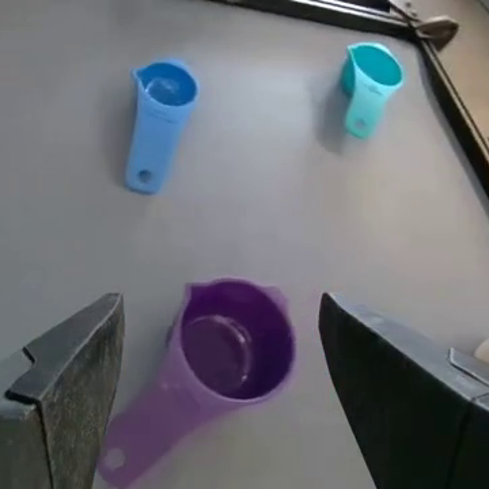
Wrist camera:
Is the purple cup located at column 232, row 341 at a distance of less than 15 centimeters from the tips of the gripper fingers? No.
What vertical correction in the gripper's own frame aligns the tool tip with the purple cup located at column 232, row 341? Down 11.3 centimeters.
